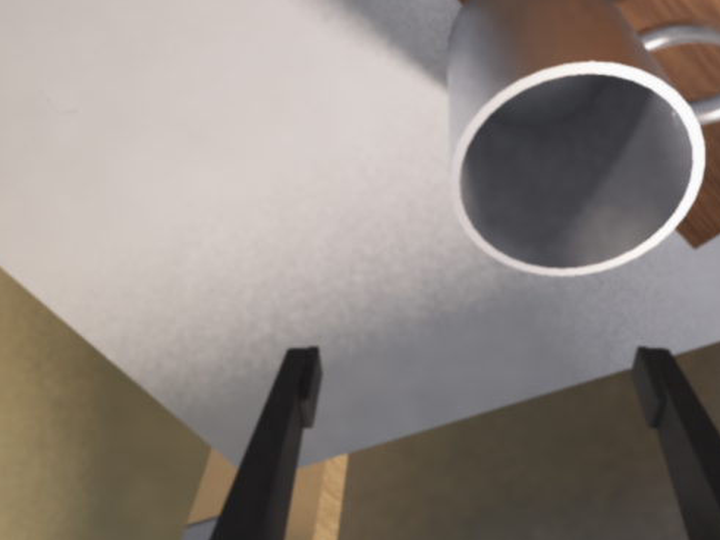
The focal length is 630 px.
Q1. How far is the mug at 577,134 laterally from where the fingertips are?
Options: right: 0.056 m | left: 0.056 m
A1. right: 0.056 m

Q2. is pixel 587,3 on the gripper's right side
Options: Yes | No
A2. Yes

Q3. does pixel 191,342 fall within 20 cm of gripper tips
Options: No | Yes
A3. No

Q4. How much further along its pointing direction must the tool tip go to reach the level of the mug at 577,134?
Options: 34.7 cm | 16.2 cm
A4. 16.2 cm

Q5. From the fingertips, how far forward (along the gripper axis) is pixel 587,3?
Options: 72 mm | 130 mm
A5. 130 mm

